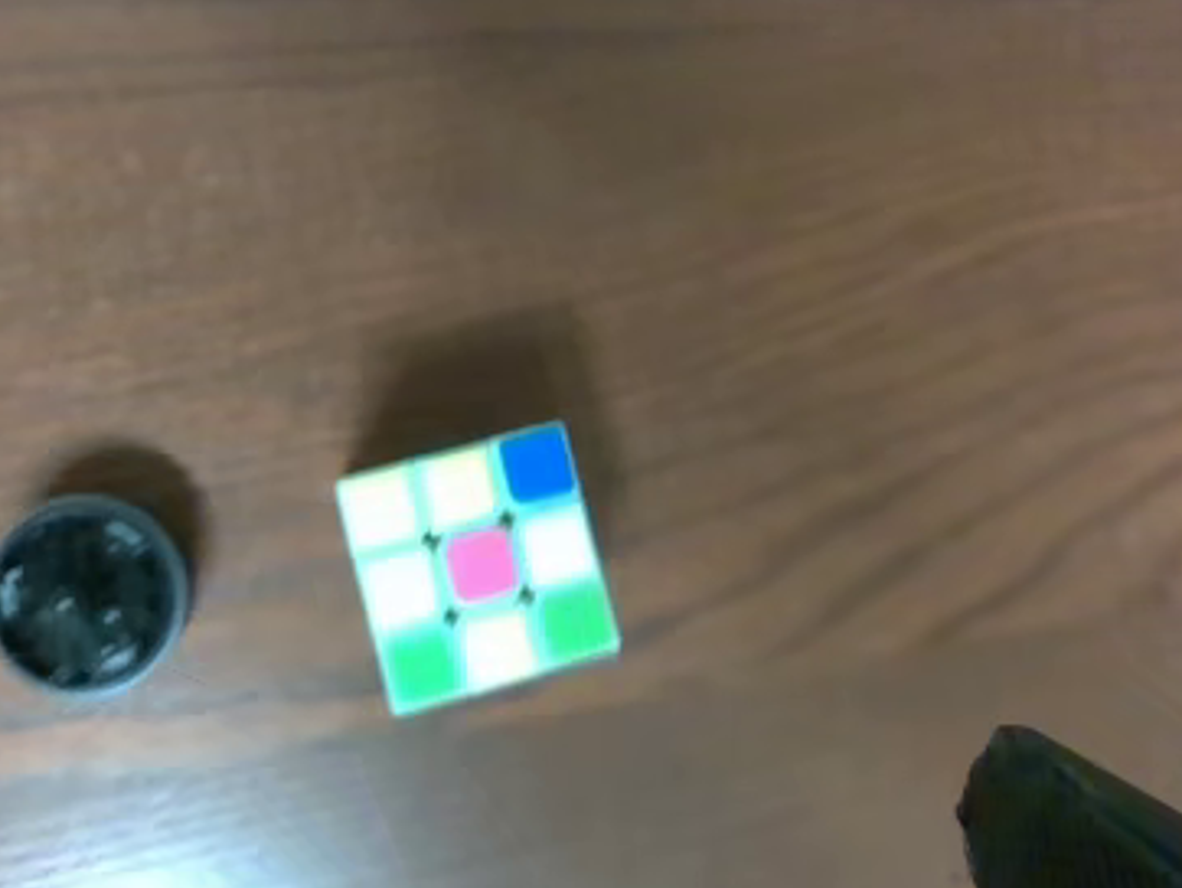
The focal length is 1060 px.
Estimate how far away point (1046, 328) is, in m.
0.32
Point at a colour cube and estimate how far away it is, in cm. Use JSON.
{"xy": [478, 569], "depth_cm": 24.8}
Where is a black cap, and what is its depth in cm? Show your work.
Position in the image: (93, 599)
Edge pixels: (16, 664), (157, 523)
Apparent size = sqrt((157 - 16)^2 + (664 - 523)^2) = 199 px
Real size ≈ 5.1 cm
Depth = focal length * real size / apparent size = 1060 * 5.1 / 199 = 27.2 cm
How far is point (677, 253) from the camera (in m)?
0.32
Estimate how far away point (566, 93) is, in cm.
31.5
